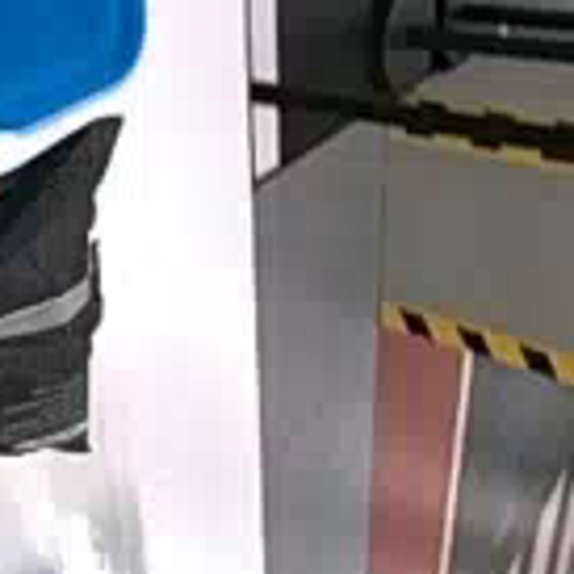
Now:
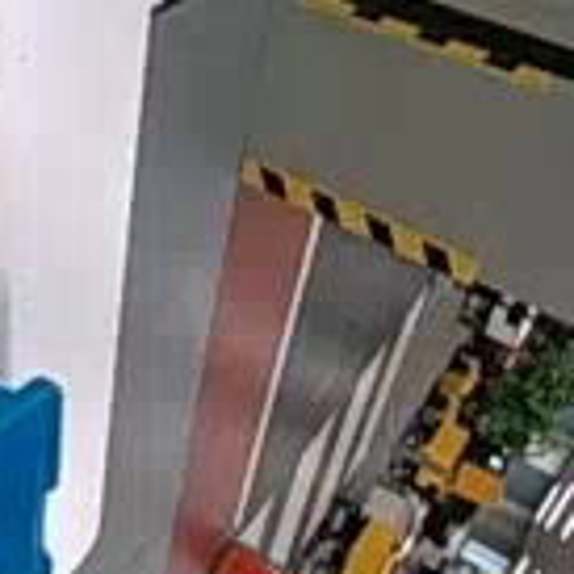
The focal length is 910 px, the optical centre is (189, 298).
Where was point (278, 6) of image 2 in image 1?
[395, 151]
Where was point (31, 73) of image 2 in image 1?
[134, 279]
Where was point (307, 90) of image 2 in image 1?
[437, 226]
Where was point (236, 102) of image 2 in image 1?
[365, 248]
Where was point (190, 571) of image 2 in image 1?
out of view
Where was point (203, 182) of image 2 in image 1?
[342, 332]
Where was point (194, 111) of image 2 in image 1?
[324, 263]
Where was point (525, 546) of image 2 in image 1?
out of view
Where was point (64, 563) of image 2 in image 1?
out of view
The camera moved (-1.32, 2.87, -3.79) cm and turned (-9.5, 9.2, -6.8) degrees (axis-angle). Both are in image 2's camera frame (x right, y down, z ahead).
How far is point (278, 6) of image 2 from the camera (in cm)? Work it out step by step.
Match in image 1: (395, 151)
Lens distortion: small
Without the rotation = (395, 151) rotated by (9.5, -9.2, 6.8) degrees = (276, 14)
Disparity in y = 14 - 6 = 8 px, too small to triangulate
Estimated depth ~ 257.3 cm
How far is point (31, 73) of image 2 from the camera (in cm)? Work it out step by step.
Match in image 1: (134, 279)
Lens distortion: small
Without the rotation = (134, 279) rotated by (9.5, -9.2, 6.8) degrees = (-6, 108)
Disparity in x = -6 - 31 = -37 px
Pixels from centre = -6 - 189 = -195 px
Depth = (focal length * move right - pixels from centre * move ahead) / disparity = (910 * (-1.32) - (-195) * (-3.79)) / (-37) = (-1201.2 - 739.05) / (-37) = -1940.25 / (-37) = 52.4 cm
